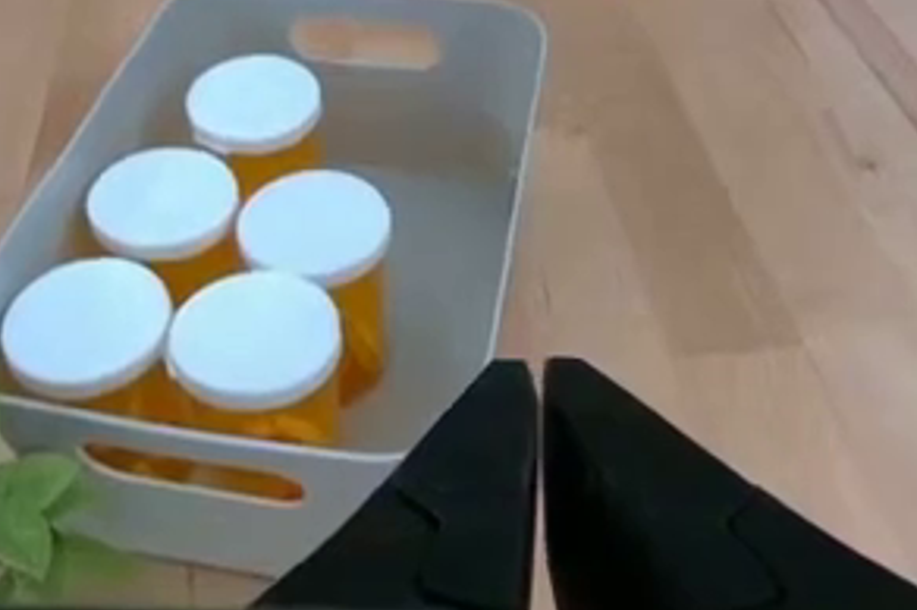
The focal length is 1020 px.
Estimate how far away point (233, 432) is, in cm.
24.4
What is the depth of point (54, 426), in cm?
22.9
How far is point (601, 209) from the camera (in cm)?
38.0
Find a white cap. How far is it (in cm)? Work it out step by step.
Pixel: (252, 350)
Edge pixels: (171, 341), (340, 341)
Span in pixels = 340 − 171 = 169 px
True span ≈ 4.1 cm
Distance = focal length × true span / span in pixels = 1020 × 4.1 / 169 = 24.7 cm
